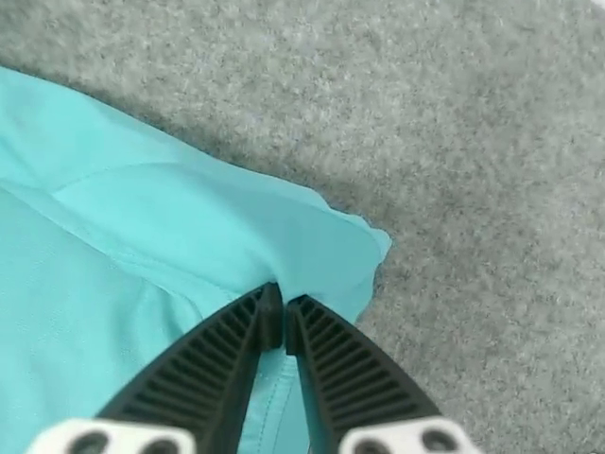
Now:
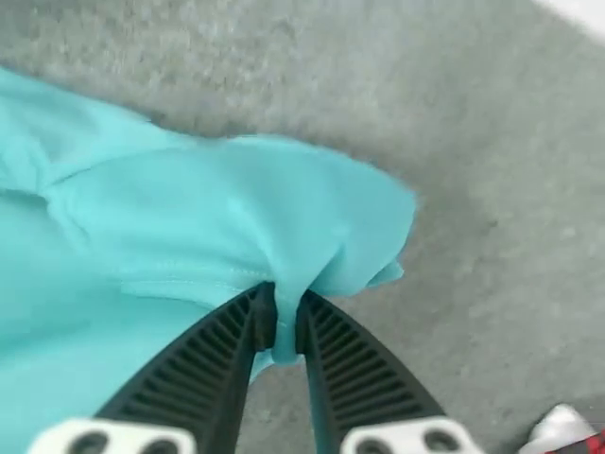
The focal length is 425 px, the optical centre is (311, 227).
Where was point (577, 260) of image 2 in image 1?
out of view
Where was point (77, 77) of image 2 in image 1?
[156, 79]
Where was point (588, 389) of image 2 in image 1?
out of view
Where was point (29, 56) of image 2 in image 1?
[109, 53]
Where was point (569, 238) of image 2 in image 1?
out of view
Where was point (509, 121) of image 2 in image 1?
[579, 160]
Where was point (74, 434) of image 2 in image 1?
on the gripper
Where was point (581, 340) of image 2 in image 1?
out of view
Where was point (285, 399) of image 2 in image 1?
hidden
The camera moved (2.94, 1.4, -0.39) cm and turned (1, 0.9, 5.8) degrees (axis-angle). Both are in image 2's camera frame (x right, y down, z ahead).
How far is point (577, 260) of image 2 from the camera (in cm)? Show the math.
In image 1: out of view, so can't triangulate
Estimated depth ≈ 27.2 cm
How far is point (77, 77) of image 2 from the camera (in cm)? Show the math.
In image 1: (156, 79)
Lens distortion: small
Corrected for the turn = (156, 79) rotated by (-1, -0.9, -5.8) degrees = (135, 103)
Shift in x = 135 − 77 = 58 px
Pixels from centre = 135 − 311 = -176 px
Depth = (focal length × move right − pixels from centre × move ahead) / shift = (425 × 2.94 − (-176) × (-0.39)) / 58 = (1249.5 − 68.64) / 58 = 1180.86 / 58 = 20.4 cm
